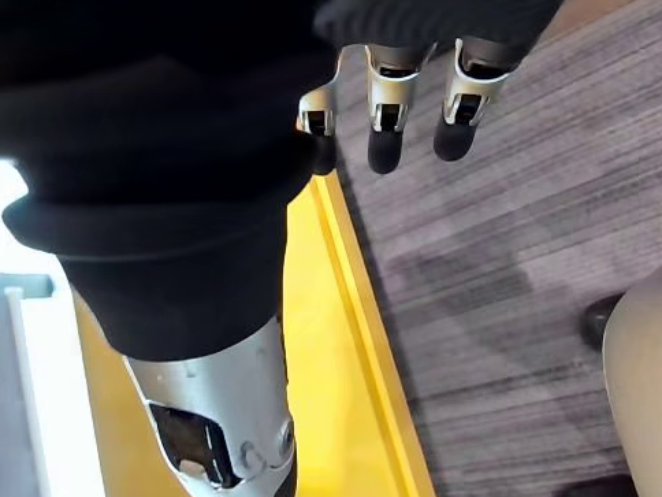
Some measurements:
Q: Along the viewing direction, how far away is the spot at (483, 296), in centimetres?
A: About 57.3 centimetres from the camera.
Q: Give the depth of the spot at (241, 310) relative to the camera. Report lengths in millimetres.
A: It's 69 millimetres away.
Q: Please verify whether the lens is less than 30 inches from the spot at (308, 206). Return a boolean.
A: true
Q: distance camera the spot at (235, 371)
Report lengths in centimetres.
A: Maybe 7.6 centimetres.
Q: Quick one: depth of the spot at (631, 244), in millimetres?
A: Around 512 millimetres.
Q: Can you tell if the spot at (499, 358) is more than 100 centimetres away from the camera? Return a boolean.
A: false
